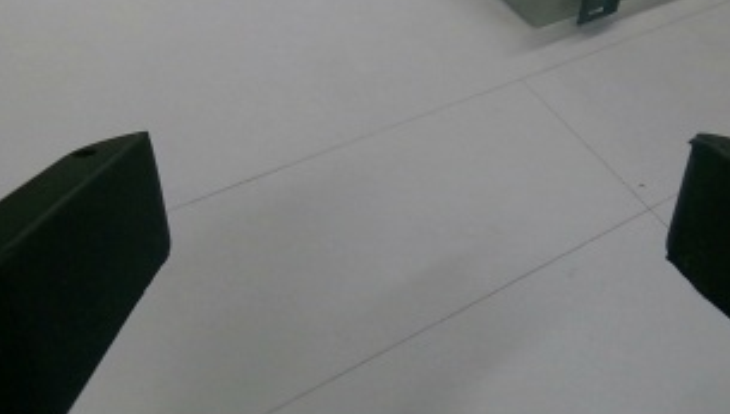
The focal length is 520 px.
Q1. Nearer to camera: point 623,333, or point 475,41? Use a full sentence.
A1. From the camera's viewpoint, the closer of point 623,333 and point 475,41 is point 623,333.

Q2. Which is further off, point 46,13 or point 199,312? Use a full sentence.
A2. When point 46,13 and point 199,312 are compared by camera distance, the farther is point 46,13.

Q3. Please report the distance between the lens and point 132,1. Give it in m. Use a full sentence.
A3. Measured from the camera, point 132,1 is 0.297 m away.

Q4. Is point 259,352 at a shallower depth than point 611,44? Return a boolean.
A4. true

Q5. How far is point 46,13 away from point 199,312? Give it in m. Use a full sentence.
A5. The actual distance between point 46,13 and point 199,312 is close to 0.207 m.

